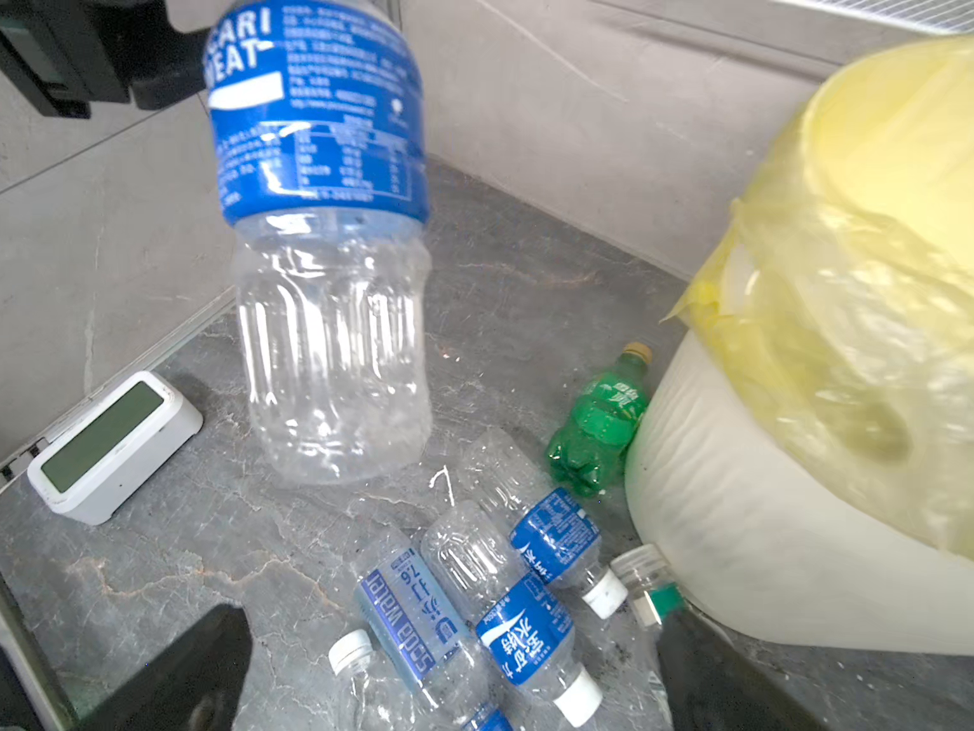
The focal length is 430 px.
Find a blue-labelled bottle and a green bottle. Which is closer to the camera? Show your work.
Blue-labelled bottle: at (312, 77), depth ≈ 10.7 cm
Green bottle: at (588, 449), depth ≈ 37.5 cm
Comparison: 10.7 < 37.5
Closer: blue-labelled bottle
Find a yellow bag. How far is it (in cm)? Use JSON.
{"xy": [884, 306], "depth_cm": 13.4}
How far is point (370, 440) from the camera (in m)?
0.127
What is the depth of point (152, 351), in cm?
56.7
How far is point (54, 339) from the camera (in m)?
0.489
